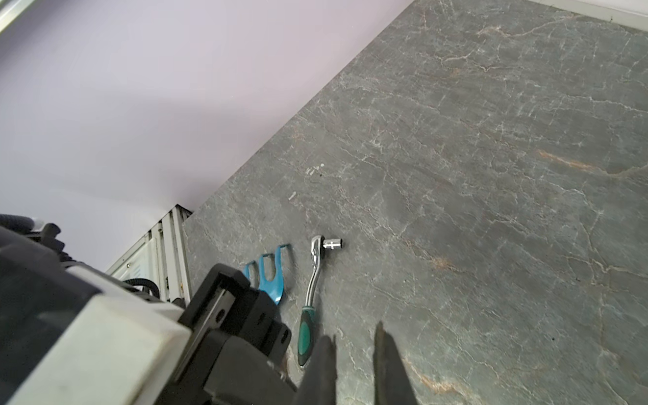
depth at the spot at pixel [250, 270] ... 527 mm.
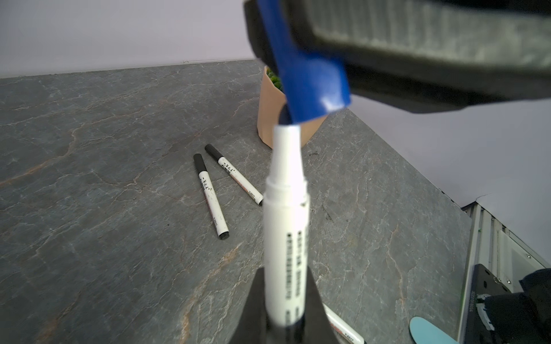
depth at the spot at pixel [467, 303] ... 334 mm.
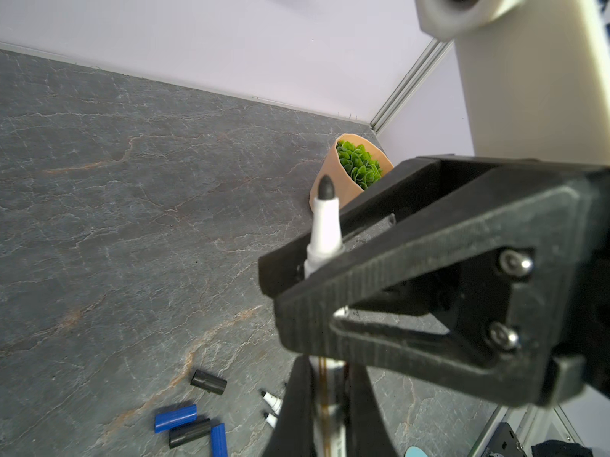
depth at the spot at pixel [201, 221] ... 370 mm.
